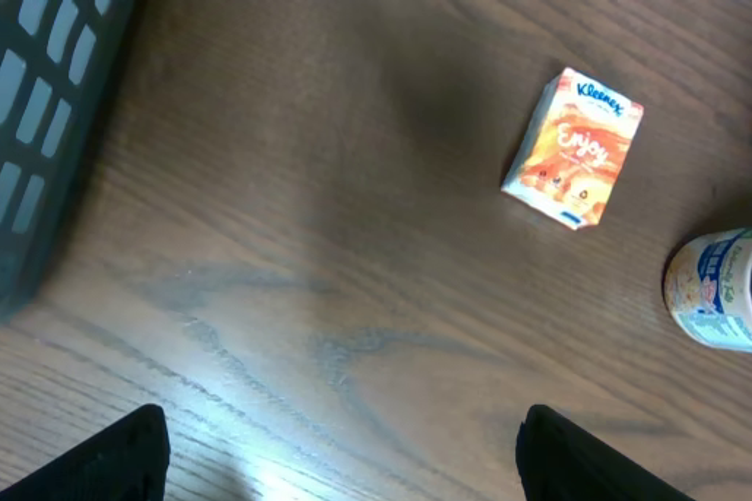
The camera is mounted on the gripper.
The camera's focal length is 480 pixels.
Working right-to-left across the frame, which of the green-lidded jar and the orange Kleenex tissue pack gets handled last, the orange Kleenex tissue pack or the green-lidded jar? the orange Kleenex tissue pack
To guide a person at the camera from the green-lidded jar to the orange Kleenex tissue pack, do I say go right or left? left
